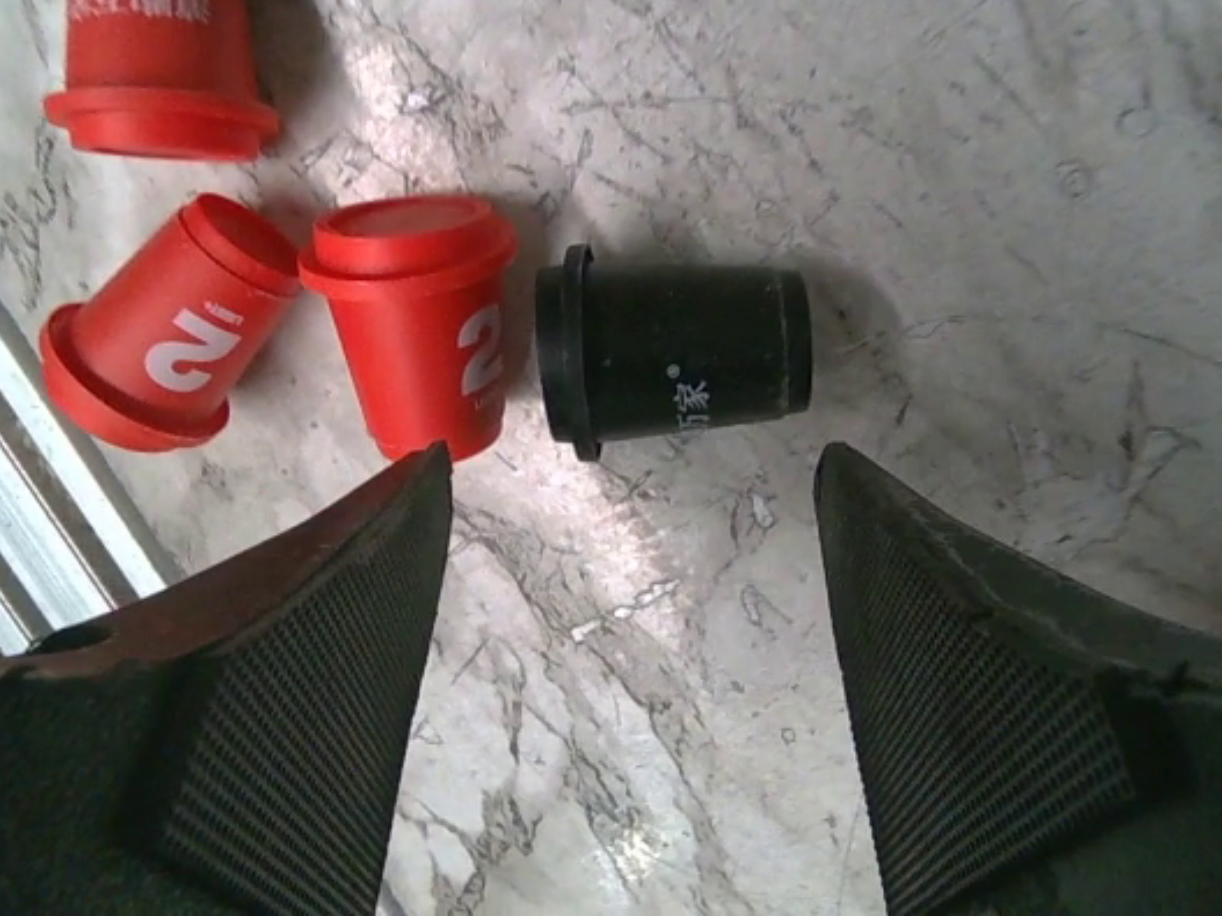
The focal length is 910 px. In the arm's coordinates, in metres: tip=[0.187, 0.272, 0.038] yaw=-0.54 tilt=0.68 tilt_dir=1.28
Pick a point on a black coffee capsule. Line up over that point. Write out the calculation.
Black coffee capsule: at (650, 349)
Going straight down, the gripper lands at: (618, 465)
Error right in the image ≈ 0.007 m
Error up in the image ≈ 0.022 m
Image right, in the arm's axes = (cos(yaw), sin(yaw)) = (cos(-0.54), sin(-0.54)) = (0.858, -0.514)
Image up, in the arm's axes = (-sin(yaw), cos(yaw)) = (0.514, 0.858)
Move = error right * image right + error up * image up = 0.007 * (0.858, -0.514) + 0.022 * (0.514, 0.858) = (0.017, 0.015) m
Target = tip + move = (0.187, 0.272) + (0.017, 0.015) = (0.204, 0.287) m
Distance to move = sqrt(0.017^2 + 0.015^2) = 0.023 m
Lined up before the move (within 0.02 m)? 0.023 >= 0.02, so no
